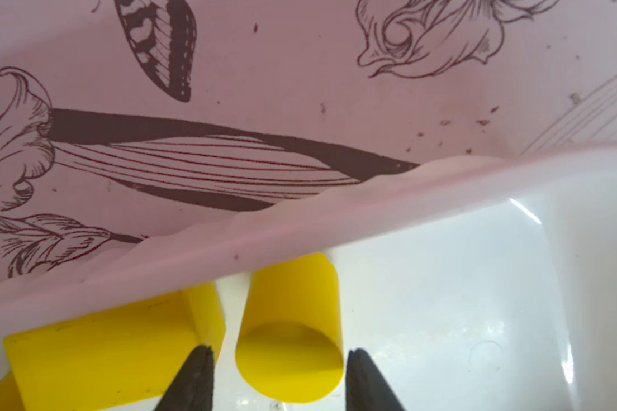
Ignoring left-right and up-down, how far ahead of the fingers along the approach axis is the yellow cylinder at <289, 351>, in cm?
around 0.7 centimetres
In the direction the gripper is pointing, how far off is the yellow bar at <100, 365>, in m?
around 0.010 metres
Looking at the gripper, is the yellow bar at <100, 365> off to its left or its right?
left
